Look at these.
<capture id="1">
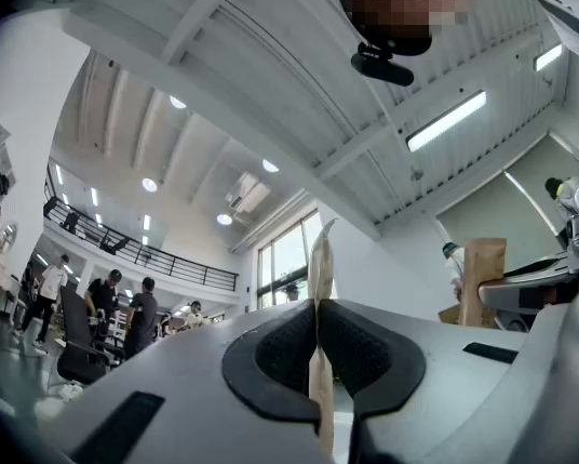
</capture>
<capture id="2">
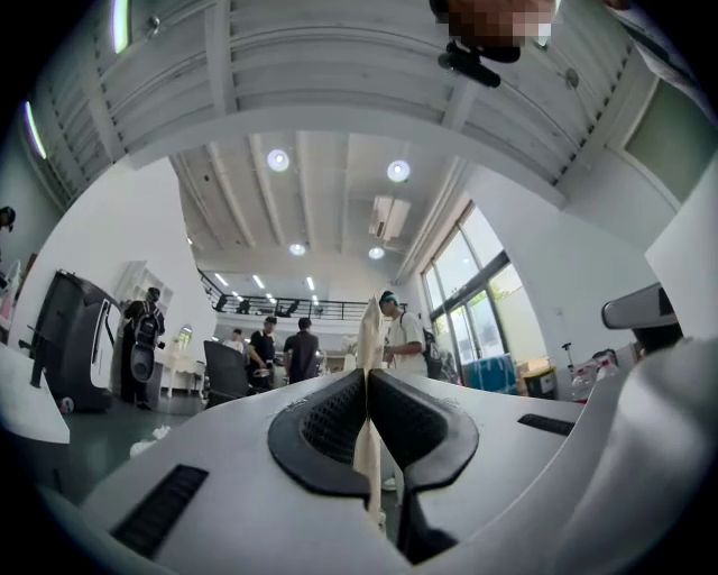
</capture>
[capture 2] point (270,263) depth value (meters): 5.96
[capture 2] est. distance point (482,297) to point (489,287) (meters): 0.33
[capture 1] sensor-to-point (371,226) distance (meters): 2.59
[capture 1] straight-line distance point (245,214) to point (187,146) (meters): 3.02
